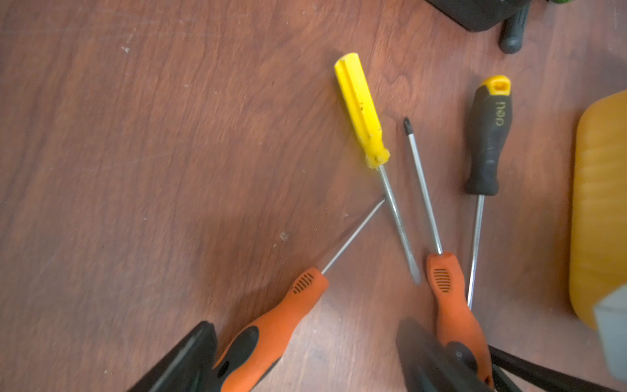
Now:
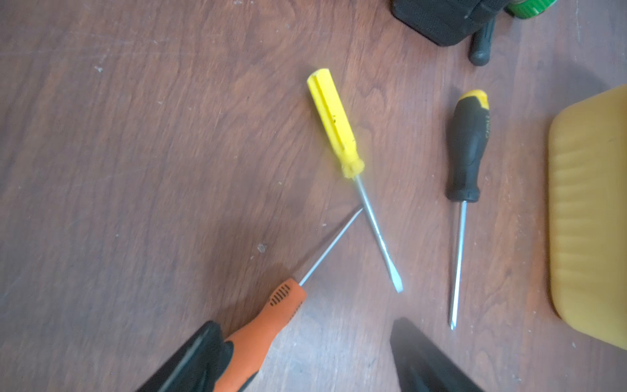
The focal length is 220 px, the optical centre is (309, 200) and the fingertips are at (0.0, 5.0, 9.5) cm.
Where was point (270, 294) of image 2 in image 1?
[292, 282]
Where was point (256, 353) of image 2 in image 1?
[280, 339]
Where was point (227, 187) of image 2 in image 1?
[251, 174]
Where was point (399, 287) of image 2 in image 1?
[417, 280]
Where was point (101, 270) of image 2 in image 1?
[130, 252]
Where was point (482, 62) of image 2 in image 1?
[513, 50]
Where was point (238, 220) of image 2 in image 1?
[261, 208]
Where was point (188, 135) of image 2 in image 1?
[214, 119]
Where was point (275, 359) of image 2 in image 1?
[295, 345]
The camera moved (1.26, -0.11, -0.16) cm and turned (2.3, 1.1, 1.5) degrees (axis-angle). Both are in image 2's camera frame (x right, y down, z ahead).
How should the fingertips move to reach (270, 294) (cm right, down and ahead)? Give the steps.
Match in image 1: (292, 282)
Lens distortion: small
With the camera's turn undone = (292, 282) rotated by (-2.3, -1.1, -1.5) degrees = (290, 293)
Shift in x = 290 - 270 = 20 px
Pixels from centre = 290 - 309 = -19 px
Depth = (focal length * move right - pixels from centre * move ahead) / shift = (220 * 1.26 - (-19) * (-0.16)) / 20 = (277.2 - 3.04) / 20 = 274.16 / 20 = 13.7 cm
Right of the camera: about -2.4 cm
Down from the camera: about 5.5 cm
Offset = (right, down, depth) - fingertips = (-2.4, 5.5, 13.7) - (0.0, 5.0, 9.5) = (-2.4, 0.5, 4.2) cm
Would the fingertips close on that exact spot? no
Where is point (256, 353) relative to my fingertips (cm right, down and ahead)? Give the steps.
Match in image 1: (280, 339)
Lens distortion: small
With the camera's turn undone = (280, 339) rotated by (-2.3, -1.1, -1.5) degrees = (279, 353)
Shift in x = 279 - 256 = 23 px
Pixels from centre = 279 - 309 = -30 px
Depth = (focal length * move right - pixels from centre * move ahead) / shift = (220 * 1.26 - (-30) * (-0.16)) / 23 = (277.2 - 4.8) / 23 = 272.4 / 23 = 11.8 cm
Right of the camera: about -2.8 cm
Down from the camera: about 7.7 cm
Offset = (right, down, depth) - fingertips = (-2.8, 7.7, 11.8) - (0.0, 5.0, 9.5) = (-2.8, 2.7, 2.3) cm
Would the fingertips close on that exact spot? no
